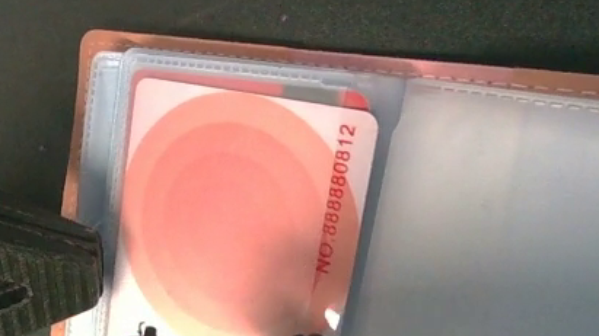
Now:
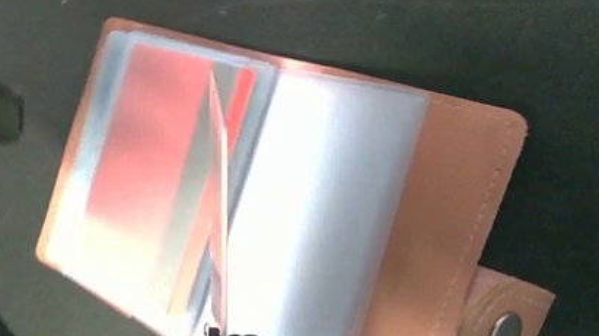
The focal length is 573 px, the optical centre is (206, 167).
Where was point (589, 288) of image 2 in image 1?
out of view
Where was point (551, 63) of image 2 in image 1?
out of view
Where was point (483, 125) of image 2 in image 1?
out of view
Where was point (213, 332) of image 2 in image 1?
on the gripper
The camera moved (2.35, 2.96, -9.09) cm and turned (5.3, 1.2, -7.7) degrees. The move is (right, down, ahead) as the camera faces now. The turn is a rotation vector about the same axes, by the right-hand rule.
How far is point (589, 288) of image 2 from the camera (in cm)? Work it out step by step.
In image 1: out of view, so can't triangulate
Depth by eye: about 13.5 cm
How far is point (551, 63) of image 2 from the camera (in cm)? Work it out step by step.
In image 1: out of view, so can't triangulate
Depth by eye: about 14.5 cm
